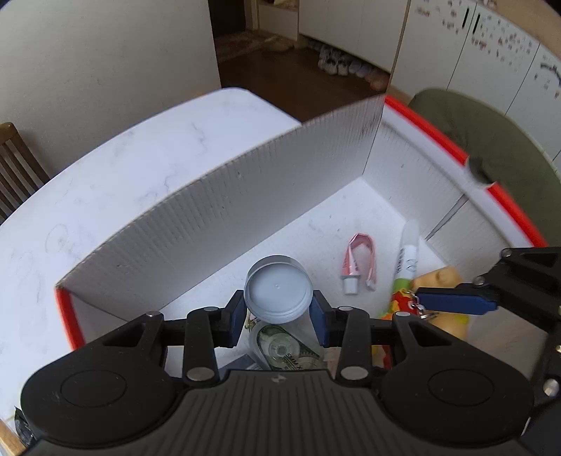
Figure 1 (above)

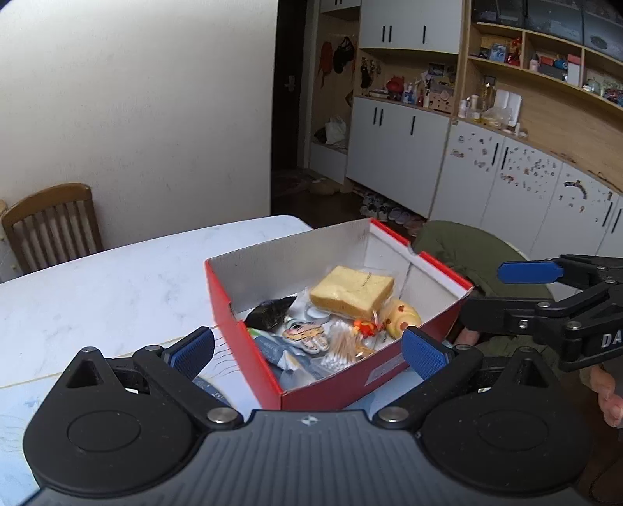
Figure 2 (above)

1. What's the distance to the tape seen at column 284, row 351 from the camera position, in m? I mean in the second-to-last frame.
0.176 meters.
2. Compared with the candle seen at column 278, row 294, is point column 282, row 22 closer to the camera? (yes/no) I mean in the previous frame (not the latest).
No.
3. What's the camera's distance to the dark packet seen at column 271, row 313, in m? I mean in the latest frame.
0.372 meters.
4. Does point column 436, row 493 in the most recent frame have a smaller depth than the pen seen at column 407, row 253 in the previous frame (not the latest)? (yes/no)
Yes.
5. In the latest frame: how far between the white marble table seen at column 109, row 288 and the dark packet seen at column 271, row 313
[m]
0.311 meters.
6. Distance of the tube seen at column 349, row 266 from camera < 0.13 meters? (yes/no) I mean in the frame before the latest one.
No.
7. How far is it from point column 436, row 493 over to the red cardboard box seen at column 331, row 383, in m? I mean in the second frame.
0.217 meters.
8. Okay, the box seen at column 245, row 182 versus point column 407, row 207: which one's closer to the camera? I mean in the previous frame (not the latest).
The box seen at column 245, row 182.
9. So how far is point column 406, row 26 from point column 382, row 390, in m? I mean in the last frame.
2.299 meters.
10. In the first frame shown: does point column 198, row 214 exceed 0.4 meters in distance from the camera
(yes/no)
No.
